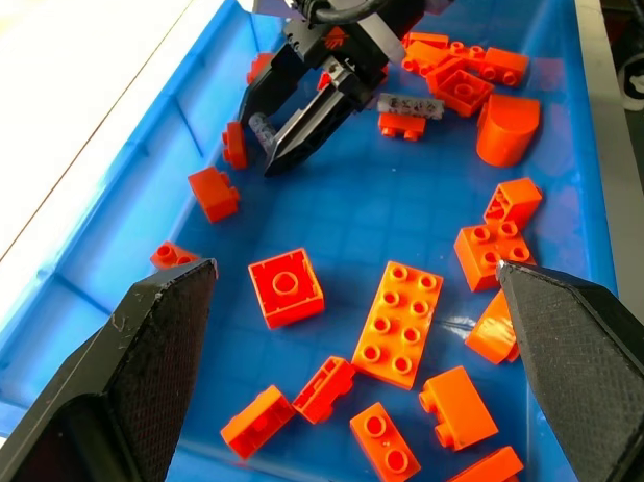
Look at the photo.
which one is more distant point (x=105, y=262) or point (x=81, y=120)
point (x=81, y=120)
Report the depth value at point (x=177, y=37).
361 mm
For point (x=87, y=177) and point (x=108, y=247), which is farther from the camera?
point (x=87, y=177)
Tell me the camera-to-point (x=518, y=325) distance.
92 mm
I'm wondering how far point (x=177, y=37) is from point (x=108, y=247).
243 mm
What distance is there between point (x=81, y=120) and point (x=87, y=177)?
66 mm
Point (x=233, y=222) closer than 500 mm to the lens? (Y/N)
Y
